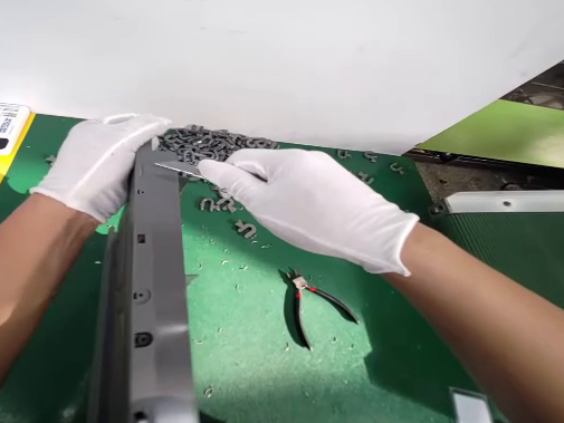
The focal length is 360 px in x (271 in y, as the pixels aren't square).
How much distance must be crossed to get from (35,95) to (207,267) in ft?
1.738

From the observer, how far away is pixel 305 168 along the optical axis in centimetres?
23.1

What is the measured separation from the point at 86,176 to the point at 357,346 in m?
0.627

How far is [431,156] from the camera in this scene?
1896 mm

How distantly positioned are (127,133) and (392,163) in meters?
0.813

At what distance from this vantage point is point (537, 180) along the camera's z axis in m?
2.819

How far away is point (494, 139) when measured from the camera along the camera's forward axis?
5.183ft

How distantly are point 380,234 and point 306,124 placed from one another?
65.8cm

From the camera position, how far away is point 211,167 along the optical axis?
26.0 centimetres

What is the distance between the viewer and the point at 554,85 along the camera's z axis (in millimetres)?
1610

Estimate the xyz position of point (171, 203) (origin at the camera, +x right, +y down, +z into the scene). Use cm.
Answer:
(-8.2, -0.7, 26.0)

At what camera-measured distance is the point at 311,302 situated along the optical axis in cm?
70.5

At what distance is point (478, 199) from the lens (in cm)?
79.3

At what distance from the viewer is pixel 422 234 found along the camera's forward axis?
234 mm

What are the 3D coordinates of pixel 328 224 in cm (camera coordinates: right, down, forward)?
(2.5, 0.9, 22.4)

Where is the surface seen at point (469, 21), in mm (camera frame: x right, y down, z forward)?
(304, -401, 542)

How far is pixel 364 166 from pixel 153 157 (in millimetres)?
734
